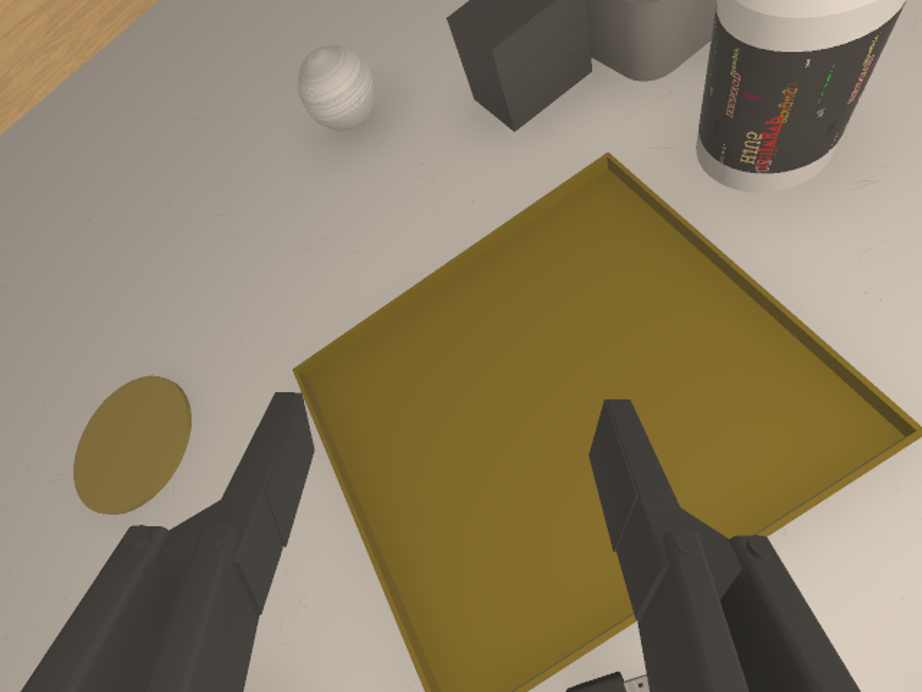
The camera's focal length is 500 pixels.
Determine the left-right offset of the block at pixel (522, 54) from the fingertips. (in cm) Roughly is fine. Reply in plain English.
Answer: Compared with the fingertips, the block at pixel (522, 54) sits off to the side by 4 cm to the right.
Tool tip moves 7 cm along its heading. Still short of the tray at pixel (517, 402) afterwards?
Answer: yes
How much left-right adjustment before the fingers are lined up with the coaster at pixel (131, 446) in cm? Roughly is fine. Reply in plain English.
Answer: The lateral move that lines the hand up with the coaster at pixel (131, 446) is 22 cm to the left.
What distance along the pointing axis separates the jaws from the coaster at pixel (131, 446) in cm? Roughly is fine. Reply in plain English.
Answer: Along where the gripper points, the separation between its tips and the coaster at pixel (131, 446) is 12 cm.
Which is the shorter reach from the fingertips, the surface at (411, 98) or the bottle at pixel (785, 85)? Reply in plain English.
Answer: Between the surface at (411, 98) and the bottle at pixel (785, 85), the end effector is closest to the bottle at pixel (785, 85).
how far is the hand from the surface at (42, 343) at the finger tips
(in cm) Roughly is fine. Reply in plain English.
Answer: The distance separating the surface at (42, 343) from the fingertips is 43 cm.
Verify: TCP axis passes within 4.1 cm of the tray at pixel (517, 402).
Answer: no
